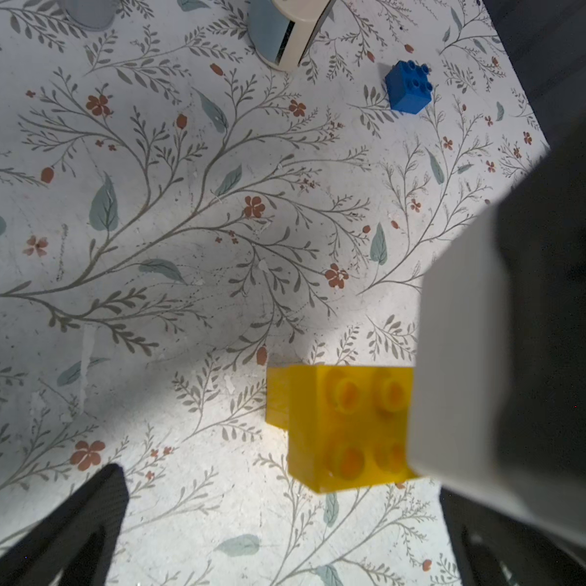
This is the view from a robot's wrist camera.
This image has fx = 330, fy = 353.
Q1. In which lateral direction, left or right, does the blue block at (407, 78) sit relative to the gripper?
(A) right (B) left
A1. A

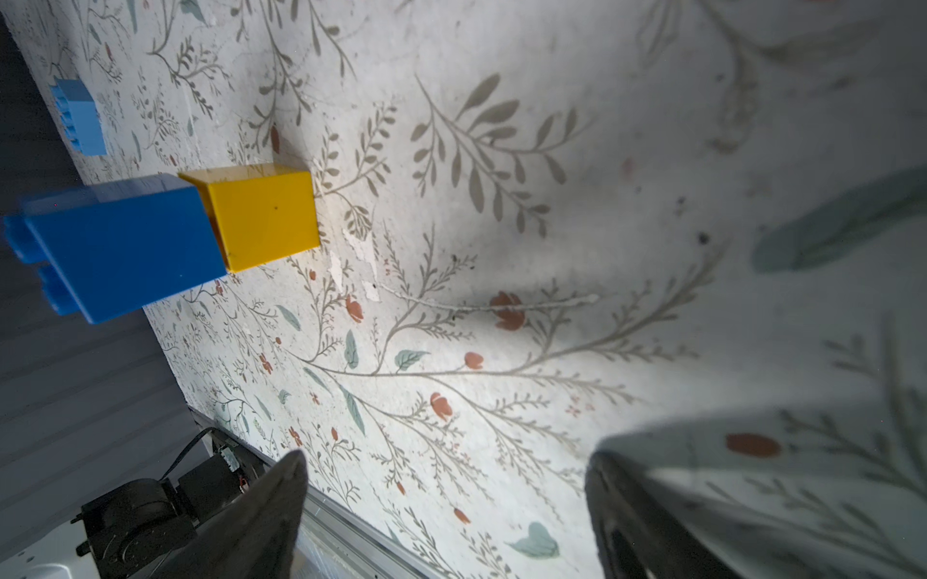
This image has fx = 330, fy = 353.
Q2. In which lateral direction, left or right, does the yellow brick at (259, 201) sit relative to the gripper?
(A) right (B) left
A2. B

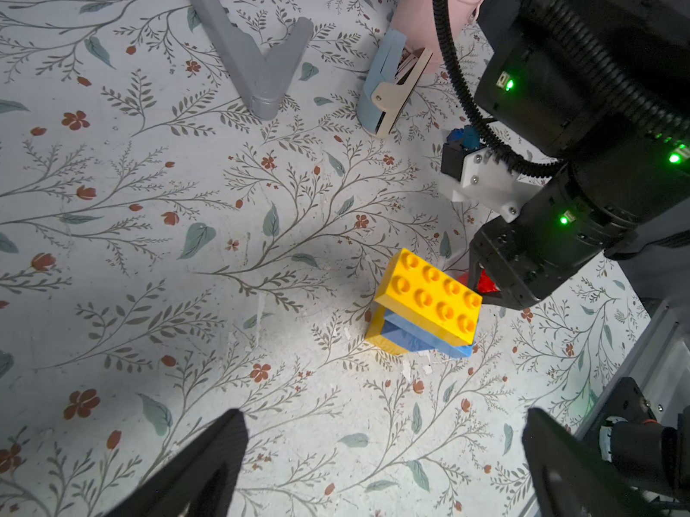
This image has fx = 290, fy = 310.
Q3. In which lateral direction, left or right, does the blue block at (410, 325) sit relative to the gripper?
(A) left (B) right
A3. B

